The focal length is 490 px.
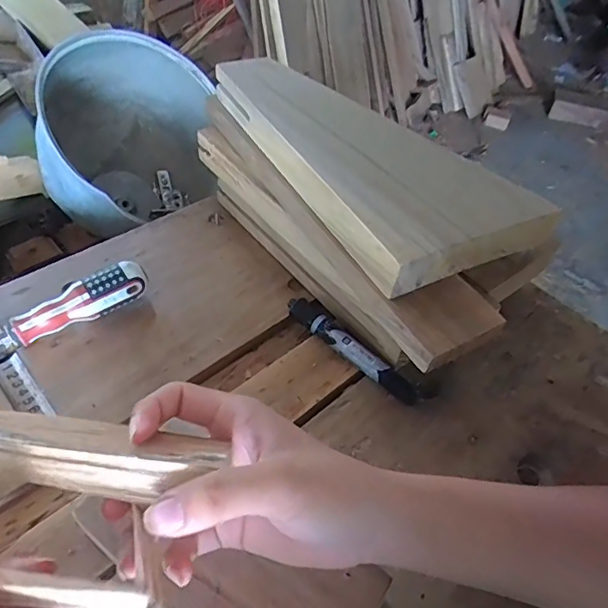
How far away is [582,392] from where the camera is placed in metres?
0.414

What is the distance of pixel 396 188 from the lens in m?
0.376

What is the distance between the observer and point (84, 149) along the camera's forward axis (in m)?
0.673

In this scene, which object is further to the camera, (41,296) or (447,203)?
(41,296)

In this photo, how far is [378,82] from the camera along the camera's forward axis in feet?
8.442

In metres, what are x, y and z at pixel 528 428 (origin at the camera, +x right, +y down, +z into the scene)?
(0.178, 0.098, 0.390)

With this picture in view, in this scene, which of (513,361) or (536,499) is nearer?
(536,499)

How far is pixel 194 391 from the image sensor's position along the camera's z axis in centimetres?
26.3

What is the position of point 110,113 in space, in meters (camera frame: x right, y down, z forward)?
(-0.269, -0.264, 0.684)

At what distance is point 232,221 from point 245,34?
216.9 cm

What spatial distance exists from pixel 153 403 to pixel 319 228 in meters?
0.207

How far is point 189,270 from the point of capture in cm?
48.0

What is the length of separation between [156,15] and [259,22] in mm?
570

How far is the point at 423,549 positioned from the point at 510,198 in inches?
10.11

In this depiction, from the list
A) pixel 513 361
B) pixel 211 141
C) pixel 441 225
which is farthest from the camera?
pixel 211 141

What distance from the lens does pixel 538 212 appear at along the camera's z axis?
0.376m

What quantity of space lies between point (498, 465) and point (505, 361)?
10.1 centimetres

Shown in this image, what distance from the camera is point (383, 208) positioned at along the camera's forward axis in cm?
35.8

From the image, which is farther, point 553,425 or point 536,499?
point 553,425

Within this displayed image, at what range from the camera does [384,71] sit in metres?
2.606

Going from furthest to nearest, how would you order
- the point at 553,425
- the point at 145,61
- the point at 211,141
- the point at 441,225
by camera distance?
1. the point at 145,61
2. the point at 211,141
3. the point at 553,425
4. the point at 441,225

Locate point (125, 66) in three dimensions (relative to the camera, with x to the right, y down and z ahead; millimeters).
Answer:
(-230, -306, 635)

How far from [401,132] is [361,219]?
0.398 ft
